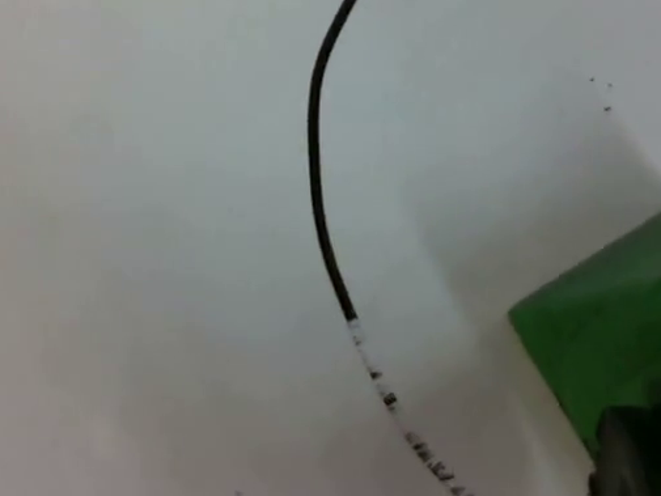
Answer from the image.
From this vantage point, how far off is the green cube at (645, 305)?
12.0 cm

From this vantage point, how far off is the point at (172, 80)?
16.1 cm

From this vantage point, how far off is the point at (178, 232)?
15.5 cm

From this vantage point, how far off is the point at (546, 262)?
17.1 cm

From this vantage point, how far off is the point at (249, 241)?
15.7 cm

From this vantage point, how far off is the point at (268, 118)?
16.4 cm

